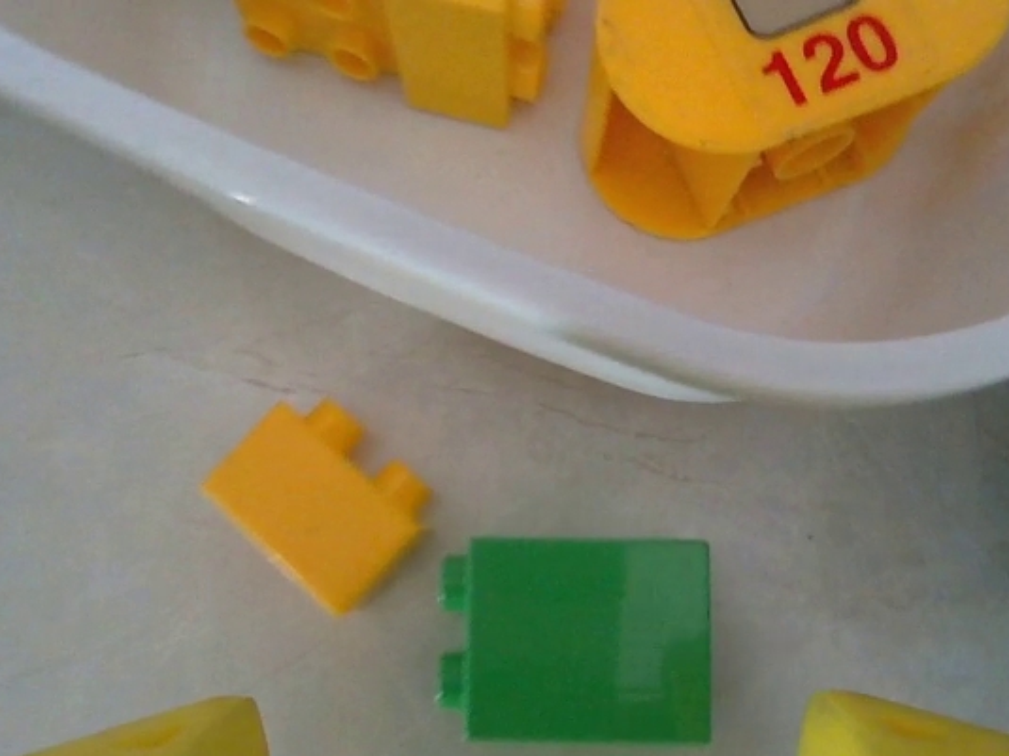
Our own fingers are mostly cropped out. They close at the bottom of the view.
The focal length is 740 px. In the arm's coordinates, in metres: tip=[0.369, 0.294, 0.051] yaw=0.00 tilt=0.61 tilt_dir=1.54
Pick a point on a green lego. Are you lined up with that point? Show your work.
Green lego: pixel (589, 630)
Where the gripper would land if lowered vertically: (527, 704)
Error right in the image ≈ 0.010 m
Error up in the image ≈ 0.011 m
Image right, in the arm's axes = (cos(yaw), sin(yaw)) = (cos(0.00), sin(0.00)) = (1.000, 0.000)
Image up, in the arm's axes = (-sin(yaw), cos(yaw)) = (0.000, 1.000)
Move = error right * image right + error up * image up = 0.010 * (1.000, 0.000) + 0.011 * (0.000, 1.000) = (0.010, 0.011) m
New position = tip + move = (0.369, 0.294) + (0.010, 0.011) = (0.379, 0.305) m
Distance to move = sqrt(0.010^2 + 0.011^2) = 0.015 m
Lined up (within 0.02 m)? 0.015 < 0.02, so yes
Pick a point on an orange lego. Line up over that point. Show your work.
Orange lego: pixel (336, 526)
Where the gripper would land if lowered vertically: (527, 704)
Error right in the image ≈ -0.030 m
Error up in the image ≈ 0.028 m
Image right, in the arm's axes = (cos(yaw), sin(yaw)) = (cos(0.00), sin(0.00)) = (1.000, 0.000)
Image up, in the arm's axes = (-sin(yaw), cos(yaw)) = (0.000, 1.000)
Move = error right * image right + error up * image up = -0.030 * (1.000, 0.000) + 0.028 * (0.000, 1.000) = (-0.030, 0.028) m
New position = tip + move = (0.369, 0.294) + (-0.030, 0.028) = (0.339, 0.322) m
Distance to move = sqrt((-0.030)^2 + 0.028^2) = 0.041 m
Already lined up (within 0.02 m)? 0.041 >= 0.02, so no
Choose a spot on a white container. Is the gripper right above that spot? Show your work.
White container: pixel (974, 264)
Where the gripper would land if lowered vertically: (527, 704)
Error right in the image ≈ 0.061 m
Error up in the image ≈ 0.061 m
Image right, in the arm's axes = (cos(yaw), sin(yaw)) = (cos(0.00), sin(0.00)) = (1.000, 0.000)
Image up, in the arm's axes = (-sin(yaw), cos(yaw)) = (0.000, 1.000)
Move = error right * image right + error up * image up = 0.061 * (1.000, 0.000) + 0.061 * (0.000, 1.000) = (0.061, 0.061) m
New position = tip + move = (0.369, 0.294) + (0.061, 0.061) = (0.430, 0.355) m
Distance to move = sqrt(0.061^2 + 0.061^2) = 0.086 m
Lined up (within 0.02 m)? 0.086 >= 0.02, so no
